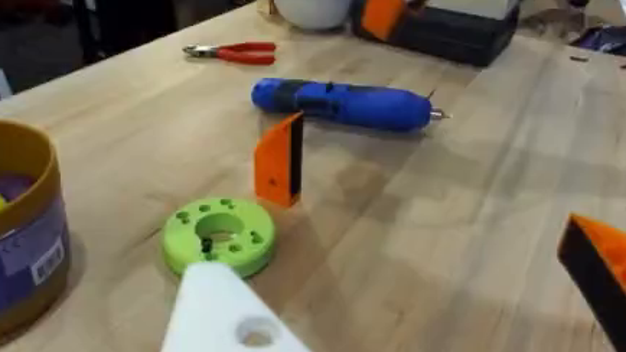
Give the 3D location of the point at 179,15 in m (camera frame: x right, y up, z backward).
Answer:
(-0.607, 0.731, -2.451)

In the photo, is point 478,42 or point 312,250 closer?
point 312,250

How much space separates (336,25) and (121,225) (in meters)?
0.555

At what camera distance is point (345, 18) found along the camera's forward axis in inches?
34.27

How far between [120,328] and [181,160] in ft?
0.708

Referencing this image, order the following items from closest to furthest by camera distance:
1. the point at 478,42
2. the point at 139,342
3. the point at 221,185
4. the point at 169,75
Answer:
the point at 139,342, the point at 221,185, the point at 169,75, the point at 478,42

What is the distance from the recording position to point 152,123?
23.41 inches

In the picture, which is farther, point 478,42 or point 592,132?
point 478,42

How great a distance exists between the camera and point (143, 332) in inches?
13.76

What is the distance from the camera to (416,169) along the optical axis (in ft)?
1.768

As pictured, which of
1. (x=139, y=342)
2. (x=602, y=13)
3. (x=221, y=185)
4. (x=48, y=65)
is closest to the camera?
(x=139, y=342)

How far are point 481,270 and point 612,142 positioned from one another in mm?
309

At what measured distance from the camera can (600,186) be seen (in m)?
0.526

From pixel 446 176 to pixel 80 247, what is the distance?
0.343 m

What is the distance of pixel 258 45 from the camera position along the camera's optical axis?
2.575 feet

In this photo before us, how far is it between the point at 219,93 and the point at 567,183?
41.7 cm

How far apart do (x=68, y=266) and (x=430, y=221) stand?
29.5 centimetres

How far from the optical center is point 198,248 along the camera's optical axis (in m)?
0.391

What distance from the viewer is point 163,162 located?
0.529m

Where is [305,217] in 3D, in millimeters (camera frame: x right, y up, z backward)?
(-7, -37, -463)

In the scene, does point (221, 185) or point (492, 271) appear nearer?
point (492, 271)

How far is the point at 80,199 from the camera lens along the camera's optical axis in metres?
0.471

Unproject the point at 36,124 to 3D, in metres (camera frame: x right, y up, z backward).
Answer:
(-0.300, 0.055, -0.580)
